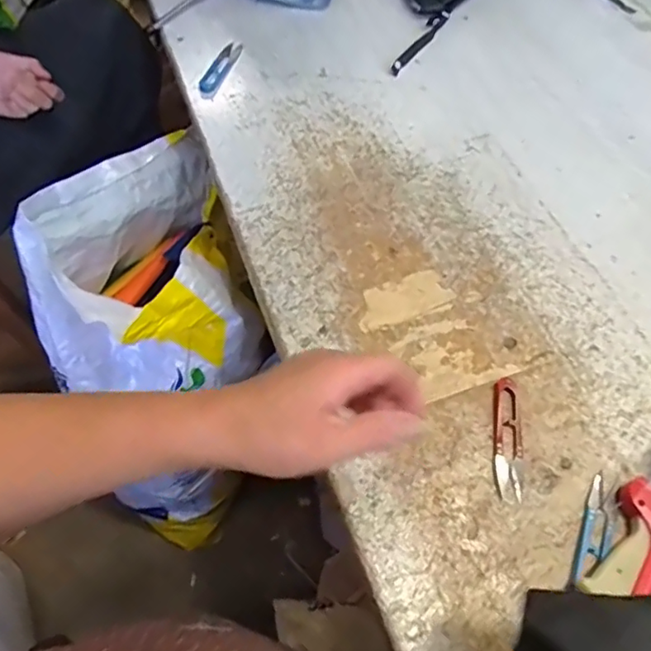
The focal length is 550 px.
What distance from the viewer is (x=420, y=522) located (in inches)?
19.05

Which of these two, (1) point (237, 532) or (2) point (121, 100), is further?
(1) point (237, 532)

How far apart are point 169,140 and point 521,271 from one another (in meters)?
0.550

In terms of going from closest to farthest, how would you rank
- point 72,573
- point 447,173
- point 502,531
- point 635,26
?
point 502,531 → point 447,173 → point 635,26 → point 72,573

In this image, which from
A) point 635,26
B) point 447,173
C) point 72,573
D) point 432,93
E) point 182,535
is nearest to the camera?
point 447,173

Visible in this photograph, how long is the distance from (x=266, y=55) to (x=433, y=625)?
0.757 m

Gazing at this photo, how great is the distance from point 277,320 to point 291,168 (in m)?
0.227

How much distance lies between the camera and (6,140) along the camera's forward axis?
73.4cm

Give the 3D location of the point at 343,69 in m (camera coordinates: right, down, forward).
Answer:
(0.026, -0.370, 0.800)

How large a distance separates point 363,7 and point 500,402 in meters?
0.687

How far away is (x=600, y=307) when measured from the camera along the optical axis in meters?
0.615

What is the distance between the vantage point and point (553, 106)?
0.796m

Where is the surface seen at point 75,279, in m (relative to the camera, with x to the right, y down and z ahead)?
(-0.354, -0.065, 0.782)

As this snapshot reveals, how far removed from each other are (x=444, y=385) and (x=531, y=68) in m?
0.560

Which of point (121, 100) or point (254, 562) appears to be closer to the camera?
point (121, 100)

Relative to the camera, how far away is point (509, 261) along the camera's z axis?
639 mm

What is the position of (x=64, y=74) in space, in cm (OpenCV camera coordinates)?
(-40.4, -38.7, 85.3)

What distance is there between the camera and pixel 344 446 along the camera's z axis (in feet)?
0.930

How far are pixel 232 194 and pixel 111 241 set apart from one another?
0.751 ft

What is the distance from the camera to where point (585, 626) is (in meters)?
0.318

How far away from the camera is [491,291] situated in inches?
24.32

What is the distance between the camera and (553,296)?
618mm

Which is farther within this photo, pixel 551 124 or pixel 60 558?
pixel 60 558
